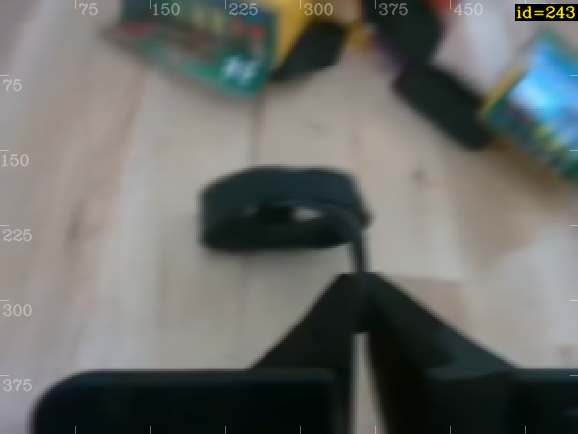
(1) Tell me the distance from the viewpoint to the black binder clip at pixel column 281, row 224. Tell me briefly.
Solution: Around 5.0 in.
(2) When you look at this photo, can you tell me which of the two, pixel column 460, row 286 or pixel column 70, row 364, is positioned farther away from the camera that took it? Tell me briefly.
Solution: That's pixel column 460, row 286.
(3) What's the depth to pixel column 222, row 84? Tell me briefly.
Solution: Roughly 6.2 in from the viewpoint.
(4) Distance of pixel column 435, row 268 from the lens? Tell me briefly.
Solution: Approximately 6.1 in.
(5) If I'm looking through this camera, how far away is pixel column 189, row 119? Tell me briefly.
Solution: 6.1 in, roughly.
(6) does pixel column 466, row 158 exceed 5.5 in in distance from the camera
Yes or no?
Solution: Yes.
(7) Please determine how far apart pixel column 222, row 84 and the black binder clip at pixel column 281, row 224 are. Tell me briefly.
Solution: It comes to 2.6 in.
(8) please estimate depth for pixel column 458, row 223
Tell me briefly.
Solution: I'd estimate 6.6 in.
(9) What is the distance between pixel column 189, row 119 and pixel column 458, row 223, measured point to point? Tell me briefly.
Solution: 4.8 in
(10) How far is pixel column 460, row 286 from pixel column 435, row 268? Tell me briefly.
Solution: Roughly 0.5 in in a straight line.
